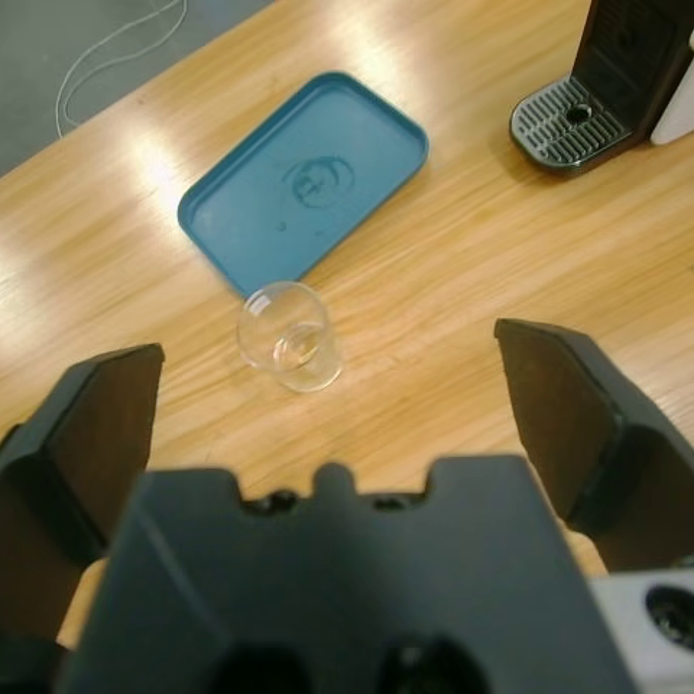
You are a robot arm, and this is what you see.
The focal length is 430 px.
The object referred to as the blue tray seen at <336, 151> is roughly 238mm long.
